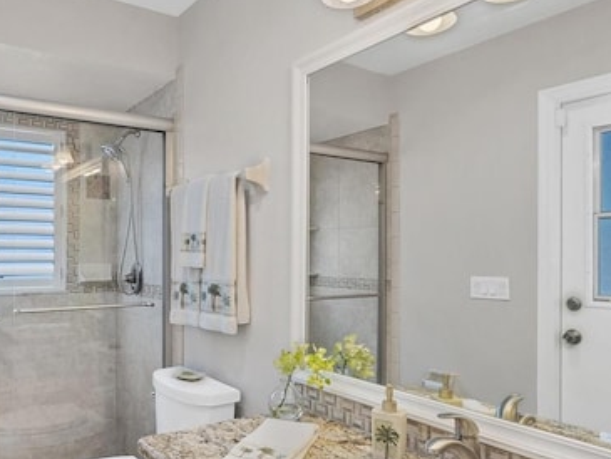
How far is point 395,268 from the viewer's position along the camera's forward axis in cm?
144

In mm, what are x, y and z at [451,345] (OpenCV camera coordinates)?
(355, 296, 1300)

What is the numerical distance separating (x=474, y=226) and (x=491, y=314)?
210mm

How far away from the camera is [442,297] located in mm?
1338

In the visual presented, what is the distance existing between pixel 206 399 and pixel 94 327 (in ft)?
3.59

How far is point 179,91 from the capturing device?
95.5 inches

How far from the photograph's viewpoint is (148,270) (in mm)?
2528

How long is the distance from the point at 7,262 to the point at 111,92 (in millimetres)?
1059

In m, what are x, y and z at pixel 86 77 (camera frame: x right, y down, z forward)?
(-1.09, -0.76, 2.36)

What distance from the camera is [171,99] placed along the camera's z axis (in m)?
2.49

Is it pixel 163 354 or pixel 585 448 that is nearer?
pixel 585 448

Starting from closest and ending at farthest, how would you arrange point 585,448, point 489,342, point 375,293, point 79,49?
point 585,448
point 489,342
point 375,293
point 79,49

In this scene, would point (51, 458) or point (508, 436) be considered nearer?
point (508, 436)

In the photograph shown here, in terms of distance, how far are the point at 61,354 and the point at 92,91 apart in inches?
56.6

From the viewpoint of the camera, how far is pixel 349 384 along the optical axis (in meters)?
1.48

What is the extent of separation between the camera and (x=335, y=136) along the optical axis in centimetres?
162

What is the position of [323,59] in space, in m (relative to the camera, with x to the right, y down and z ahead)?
(0.05, -0.53, 1.62)

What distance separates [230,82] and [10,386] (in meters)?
1.90

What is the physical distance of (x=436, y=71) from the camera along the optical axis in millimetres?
1374

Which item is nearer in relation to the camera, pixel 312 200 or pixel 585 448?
pixel 585 448

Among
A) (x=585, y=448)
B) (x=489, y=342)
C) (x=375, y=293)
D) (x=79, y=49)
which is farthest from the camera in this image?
(x=79, y=49)

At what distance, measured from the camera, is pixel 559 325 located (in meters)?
1.11

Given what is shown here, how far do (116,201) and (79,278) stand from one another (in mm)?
455
